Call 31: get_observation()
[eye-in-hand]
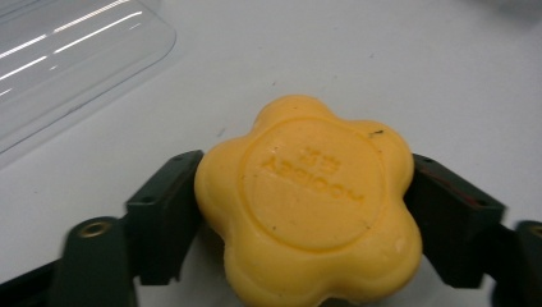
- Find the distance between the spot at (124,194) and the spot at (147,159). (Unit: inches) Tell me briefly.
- Roughly 1 inch in a straight line.
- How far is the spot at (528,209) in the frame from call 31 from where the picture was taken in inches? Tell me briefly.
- Roughly 5 inches from the viewpoint.
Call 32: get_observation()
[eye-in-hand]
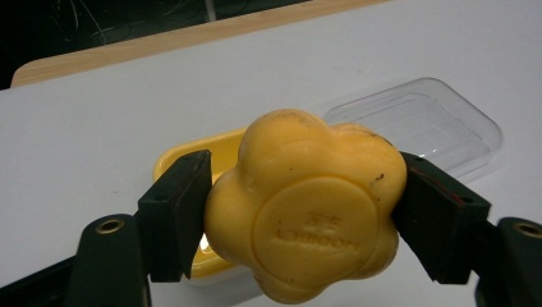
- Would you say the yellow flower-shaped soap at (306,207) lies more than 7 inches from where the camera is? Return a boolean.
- False
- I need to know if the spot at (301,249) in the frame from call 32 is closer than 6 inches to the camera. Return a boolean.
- True
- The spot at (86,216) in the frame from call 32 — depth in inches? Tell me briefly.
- Estimated at 11 inches.
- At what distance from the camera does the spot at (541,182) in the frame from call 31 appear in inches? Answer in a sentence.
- The camera is 6 inches from the spot at (541,182) in the frame from call 31.
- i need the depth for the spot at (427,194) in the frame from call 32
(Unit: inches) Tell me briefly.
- Approximately 3 inches.
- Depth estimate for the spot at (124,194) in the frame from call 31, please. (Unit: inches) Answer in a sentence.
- The spot at (124,194) in the frame from call 31 sits about 5 inches away.
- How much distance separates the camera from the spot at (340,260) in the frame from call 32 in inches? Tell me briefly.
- Close to 3 inches.
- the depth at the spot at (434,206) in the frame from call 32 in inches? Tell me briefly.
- It's roughly 3 inches from the lens.
